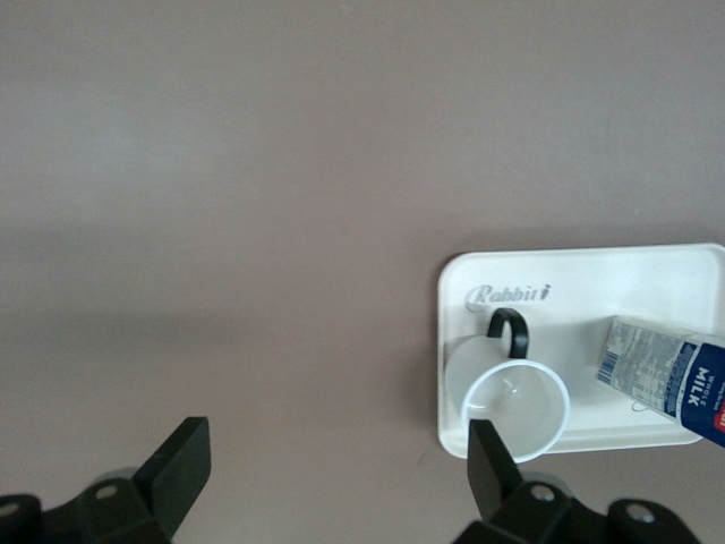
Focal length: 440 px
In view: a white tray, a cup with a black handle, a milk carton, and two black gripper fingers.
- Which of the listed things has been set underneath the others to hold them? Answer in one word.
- Tray
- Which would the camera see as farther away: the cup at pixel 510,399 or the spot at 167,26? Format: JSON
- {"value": "cup at pixel 510,399"}
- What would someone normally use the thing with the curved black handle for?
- Drinking beverages
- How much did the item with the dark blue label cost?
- Can't tell from the photo
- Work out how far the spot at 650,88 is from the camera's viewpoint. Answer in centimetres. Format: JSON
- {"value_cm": 41.6}
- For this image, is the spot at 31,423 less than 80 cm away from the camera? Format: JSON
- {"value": true}
